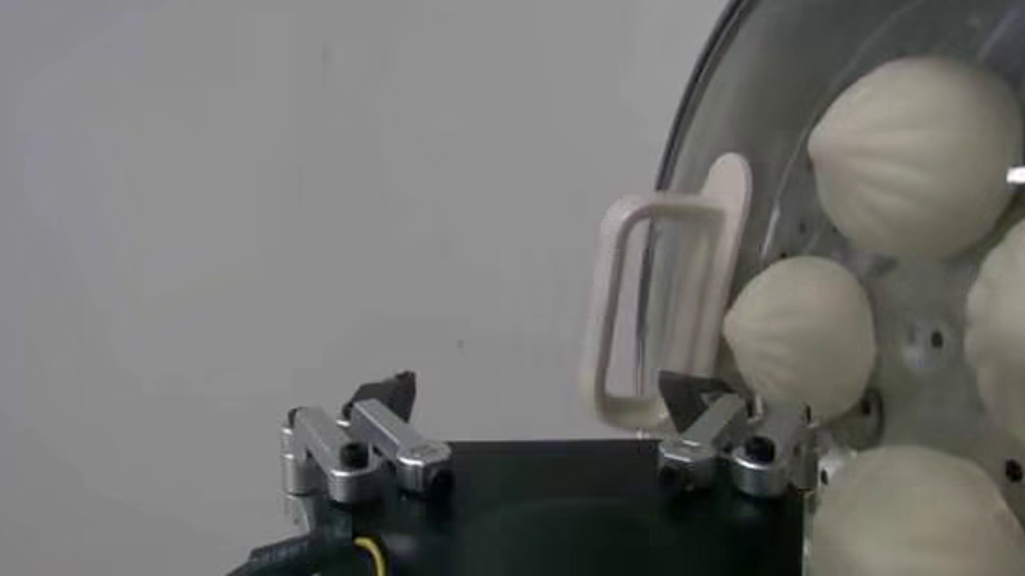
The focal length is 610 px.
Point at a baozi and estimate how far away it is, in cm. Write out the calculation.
Position in the image: (916, 142)
Edges: (910, 256), (920, 57)
Apparent size = sqrt((920 - 910)^2 + (256 - 57)^2) = 199 px
Actual size: about 7.3 cm
Depth = focal length * actual size / apparent size = 610 * 7.3 / 199 = 22.4 cm
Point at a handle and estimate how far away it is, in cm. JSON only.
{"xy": [726, 183], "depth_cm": 32.1}
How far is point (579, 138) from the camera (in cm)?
52.4
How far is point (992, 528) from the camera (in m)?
0.184
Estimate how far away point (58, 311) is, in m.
0.487
